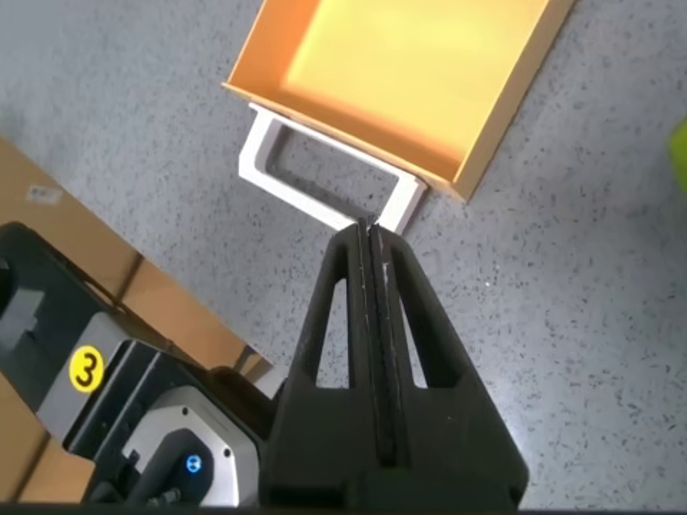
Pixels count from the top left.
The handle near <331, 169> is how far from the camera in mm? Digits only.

377

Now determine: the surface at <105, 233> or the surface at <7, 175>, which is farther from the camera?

surface at <105, 233>

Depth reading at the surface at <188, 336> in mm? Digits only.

1371

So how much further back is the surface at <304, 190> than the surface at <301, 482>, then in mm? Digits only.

318

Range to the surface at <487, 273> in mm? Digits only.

322

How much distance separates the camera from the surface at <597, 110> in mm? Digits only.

306

